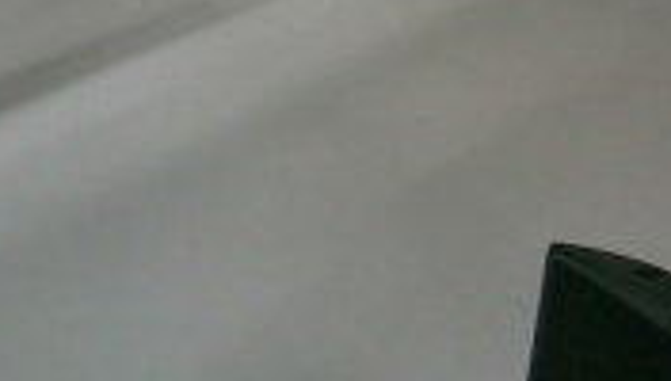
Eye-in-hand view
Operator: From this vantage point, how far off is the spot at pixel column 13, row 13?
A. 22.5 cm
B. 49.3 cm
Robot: A
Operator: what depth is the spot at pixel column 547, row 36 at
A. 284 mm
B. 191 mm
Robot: A
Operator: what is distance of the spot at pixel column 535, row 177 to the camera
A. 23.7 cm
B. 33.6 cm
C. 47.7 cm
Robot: A
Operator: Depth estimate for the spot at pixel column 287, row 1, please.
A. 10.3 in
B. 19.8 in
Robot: A
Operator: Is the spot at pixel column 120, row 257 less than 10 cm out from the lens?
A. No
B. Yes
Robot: A
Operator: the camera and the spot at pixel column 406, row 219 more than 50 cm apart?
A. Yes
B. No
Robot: B
